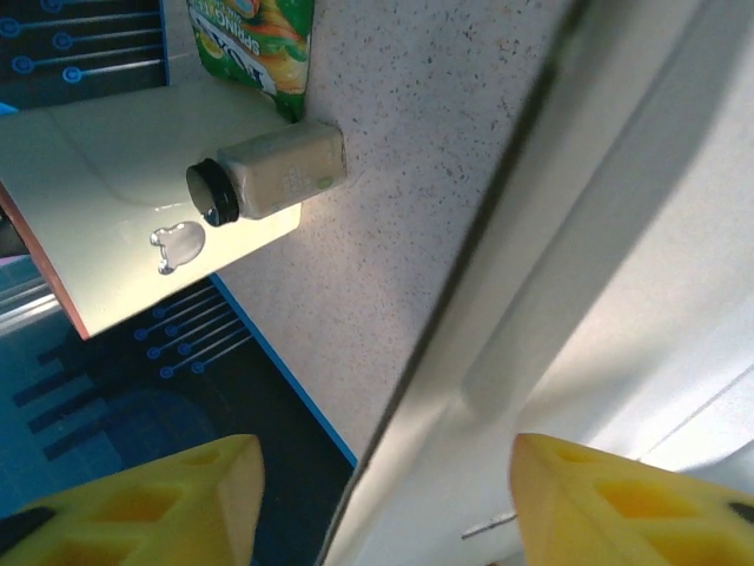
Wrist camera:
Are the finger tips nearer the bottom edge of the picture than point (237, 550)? No.
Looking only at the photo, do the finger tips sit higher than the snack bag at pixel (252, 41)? No.
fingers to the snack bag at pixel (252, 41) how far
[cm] ~31.2 cm.
